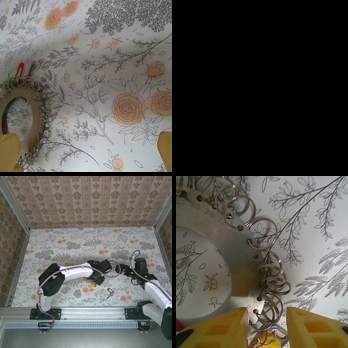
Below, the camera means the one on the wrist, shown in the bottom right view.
Please report the up or down distance, in the wrist camera image, between the gripper's pointing line and the yellow tag at (269, 341). Answer in centimetres.
4.5 centimetres down

How far is the yellow tag at (269, 341) beyond where the jaws currently end, along the gripper axis (centimetres)?
approximately 1.0 centimetres

The gripper needs to line up with the yellow tag at (269, 341); what side-to-side move does that take (centimetres)?
0.2 centimetres right

